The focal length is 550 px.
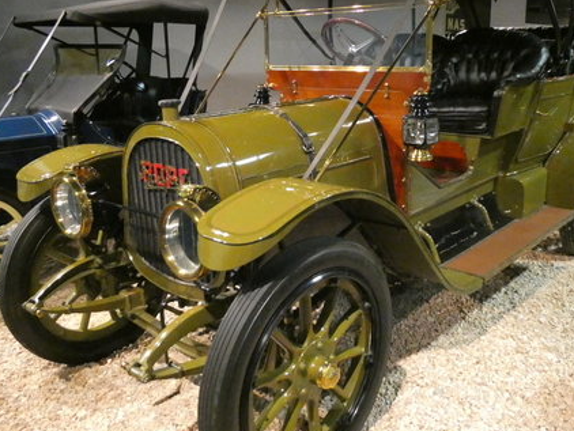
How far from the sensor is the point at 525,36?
3.89m

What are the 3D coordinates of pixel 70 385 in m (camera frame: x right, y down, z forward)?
(-0.98, 0.77, 2.63)

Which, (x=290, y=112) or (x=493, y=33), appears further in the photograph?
(x=493, y=33)

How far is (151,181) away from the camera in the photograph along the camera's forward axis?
7.52ft

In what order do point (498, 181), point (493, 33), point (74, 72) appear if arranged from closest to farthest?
point (498, 181) < point (493, 33) < point (74, 72)

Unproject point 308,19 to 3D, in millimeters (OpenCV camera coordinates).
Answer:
(117, -1085, 2999)

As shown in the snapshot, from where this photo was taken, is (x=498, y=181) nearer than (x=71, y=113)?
Yes

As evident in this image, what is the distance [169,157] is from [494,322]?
6.47 feet

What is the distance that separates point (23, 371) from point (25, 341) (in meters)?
0.34

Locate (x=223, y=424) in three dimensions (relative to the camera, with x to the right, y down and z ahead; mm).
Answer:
(-182, 609, 1673)

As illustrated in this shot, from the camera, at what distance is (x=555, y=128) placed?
3625mm

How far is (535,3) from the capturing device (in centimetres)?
1494

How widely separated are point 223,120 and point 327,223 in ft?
2.05

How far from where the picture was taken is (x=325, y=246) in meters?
1.86

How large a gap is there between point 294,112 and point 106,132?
2.63 m

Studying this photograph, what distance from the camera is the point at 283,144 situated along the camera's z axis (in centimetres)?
228

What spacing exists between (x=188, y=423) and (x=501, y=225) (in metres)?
2.12

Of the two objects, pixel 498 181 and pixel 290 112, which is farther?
pixel 498 181

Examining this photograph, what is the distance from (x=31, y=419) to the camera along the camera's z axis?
2435mm

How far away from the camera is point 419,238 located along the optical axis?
226cm

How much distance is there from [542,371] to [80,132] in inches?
144

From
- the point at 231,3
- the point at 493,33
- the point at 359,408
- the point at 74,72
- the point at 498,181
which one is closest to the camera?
the point at 359,408

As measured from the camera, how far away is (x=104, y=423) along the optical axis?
238 cm
